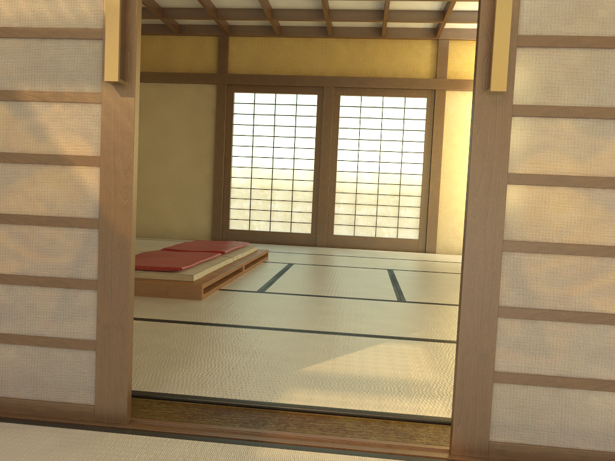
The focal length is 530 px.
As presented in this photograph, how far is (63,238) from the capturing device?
1.57 metres

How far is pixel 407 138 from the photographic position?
24.1 ft

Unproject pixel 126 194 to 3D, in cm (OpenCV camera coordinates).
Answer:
(-52, -10, 153)

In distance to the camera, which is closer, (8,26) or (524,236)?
(524,236)

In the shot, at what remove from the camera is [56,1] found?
153cm

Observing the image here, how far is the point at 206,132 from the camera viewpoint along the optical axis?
25.0ft

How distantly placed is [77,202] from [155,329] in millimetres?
1242

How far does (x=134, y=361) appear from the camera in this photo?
2147 millimetres

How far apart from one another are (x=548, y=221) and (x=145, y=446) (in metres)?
1.24

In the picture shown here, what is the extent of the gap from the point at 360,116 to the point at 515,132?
6.11 metres

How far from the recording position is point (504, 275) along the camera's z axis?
1.44 metres

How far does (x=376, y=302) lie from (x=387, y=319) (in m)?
0.50

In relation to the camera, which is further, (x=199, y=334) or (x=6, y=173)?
(x=199, y=334)

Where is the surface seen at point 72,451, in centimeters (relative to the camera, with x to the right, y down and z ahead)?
(-61, 58, 139)

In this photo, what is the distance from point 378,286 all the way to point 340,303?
34.0 inches

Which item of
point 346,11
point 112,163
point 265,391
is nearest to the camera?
point 112,163

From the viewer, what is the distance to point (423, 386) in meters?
2.01

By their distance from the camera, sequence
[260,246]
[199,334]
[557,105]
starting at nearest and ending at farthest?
[557,105], [199,334], [260,246]

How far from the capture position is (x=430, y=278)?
4.85m

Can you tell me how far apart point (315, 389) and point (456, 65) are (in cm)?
630

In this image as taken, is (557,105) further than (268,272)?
No

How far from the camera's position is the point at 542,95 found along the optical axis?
1403mm

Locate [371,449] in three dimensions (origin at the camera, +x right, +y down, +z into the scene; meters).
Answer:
(0.18, 0.61, 1.48)
